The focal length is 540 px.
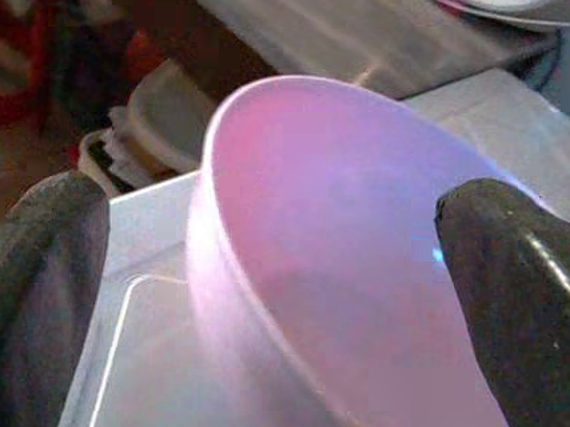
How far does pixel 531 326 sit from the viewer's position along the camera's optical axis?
0.251ft

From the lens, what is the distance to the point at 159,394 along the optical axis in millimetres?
144

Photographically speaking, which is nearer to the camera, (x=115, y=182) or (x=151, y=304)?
(x=151, y=304)

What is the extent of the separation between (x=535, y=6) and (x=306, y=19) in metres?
0.324

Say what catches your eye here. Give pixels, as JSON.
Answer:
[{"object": "bowl", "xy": [347, 258]}]

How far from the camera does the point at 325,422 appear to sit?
0.096 meters

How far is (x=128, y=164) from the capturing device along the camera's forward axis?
833 millimetres

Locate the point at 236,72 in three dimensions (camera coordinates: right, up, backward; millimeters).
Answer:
(-34, 98, -369)

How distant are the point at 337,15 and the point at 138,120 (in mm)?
458

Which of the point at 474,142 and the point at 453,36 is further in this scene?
the point at 453,36

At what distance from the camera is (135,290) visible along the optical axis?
0.163 meters

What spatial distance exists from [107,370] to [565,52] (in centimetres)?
79.2

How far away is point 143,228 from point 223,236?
81mm

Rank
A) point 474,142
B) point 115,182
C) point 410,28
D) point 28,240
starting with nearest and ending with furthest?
point 28,240 → point 474,142 → point 410,28 → point 115,182

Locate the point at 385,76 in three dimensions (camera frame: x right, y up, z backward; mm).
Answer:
(77, 107, -423)

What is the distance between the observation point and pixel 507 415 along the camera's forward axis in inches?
3.38

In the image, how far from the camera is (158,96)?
913mm

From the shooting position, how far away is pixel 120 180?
82.8cm
